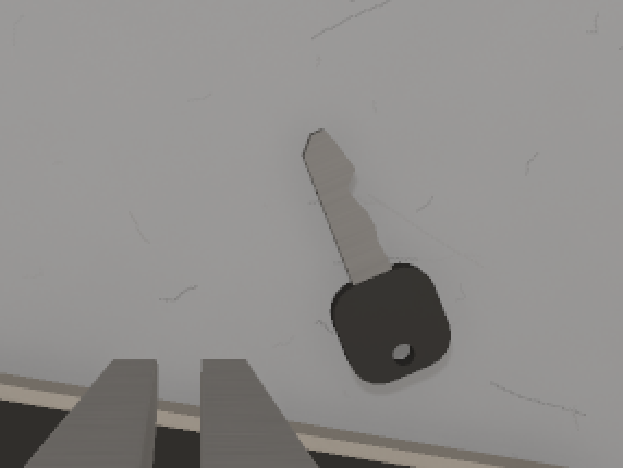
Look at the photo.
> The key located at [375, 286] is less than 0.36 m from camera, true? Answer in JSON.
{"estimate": true}
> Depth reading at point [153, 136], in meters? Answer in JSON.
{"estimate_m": 0.161}
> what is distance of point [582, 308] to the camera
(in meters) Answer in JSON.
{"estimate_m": 0.183}
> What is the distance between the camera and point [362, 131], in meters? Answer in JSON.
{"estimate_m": 0.168}
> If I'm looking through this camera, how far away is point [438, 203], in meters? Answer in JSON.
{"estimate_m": 0.173}
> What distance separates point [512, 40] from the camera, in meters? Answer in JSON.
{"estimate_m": 0.169}
